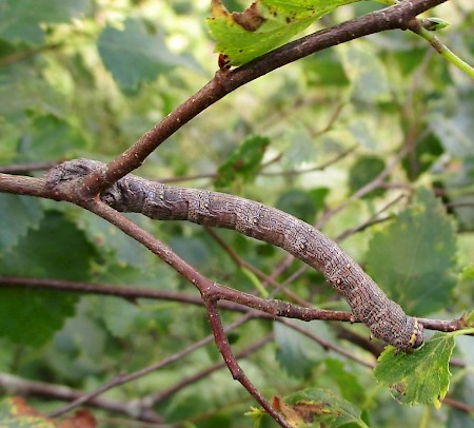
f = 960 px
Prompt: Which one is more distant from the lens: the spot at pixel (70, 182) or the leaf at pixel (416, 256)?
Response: The leaf at pixel (416, 256)

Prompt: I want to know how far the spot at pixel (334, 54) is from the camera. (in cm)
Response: 27.7 centimetres

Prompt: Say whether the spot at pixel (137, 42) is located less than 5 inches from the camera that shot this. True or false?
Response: False

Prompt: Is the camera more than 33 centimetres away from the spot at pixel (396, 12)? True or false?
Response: False

